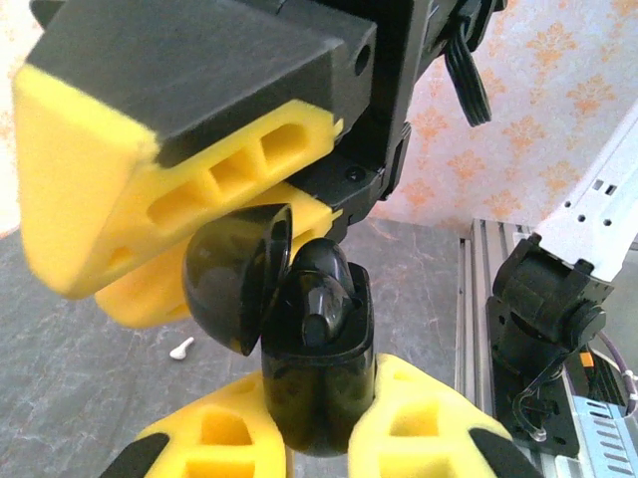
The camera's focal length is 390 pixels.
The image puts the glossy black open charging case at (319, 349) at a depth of 2.5 in.
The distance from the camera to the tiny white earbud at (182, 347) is 17.1 in.
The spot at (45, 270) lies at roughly 2.9 in from the camera.
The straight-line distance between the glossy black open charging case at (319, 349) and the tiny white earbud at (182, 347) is 16.1 in.
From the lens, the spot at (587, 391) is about 15.9 in away.
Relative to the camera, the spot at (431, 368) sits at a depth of 16.7 in.
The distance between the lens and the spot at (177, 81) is 2.4 in.
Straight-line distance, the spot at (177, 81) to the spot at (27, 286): 23.6 in.
